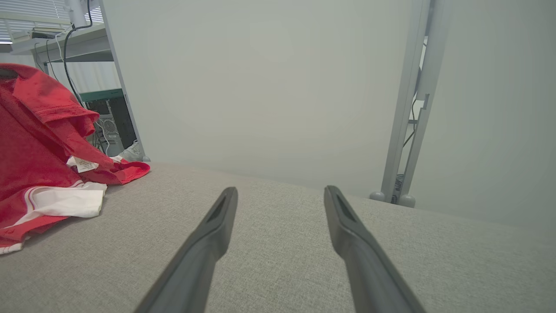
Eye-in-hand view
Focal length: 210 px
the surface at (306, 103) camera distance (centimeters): 58
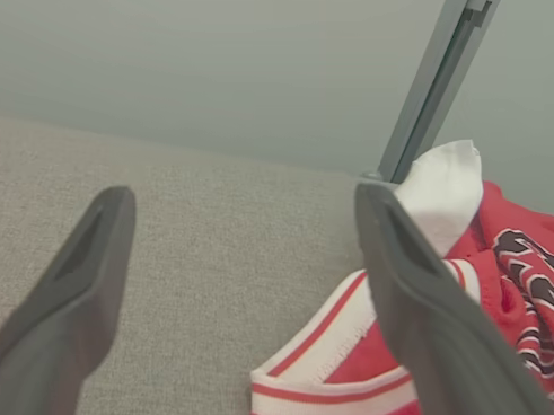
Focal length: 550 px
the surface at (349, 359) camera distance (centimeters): 23
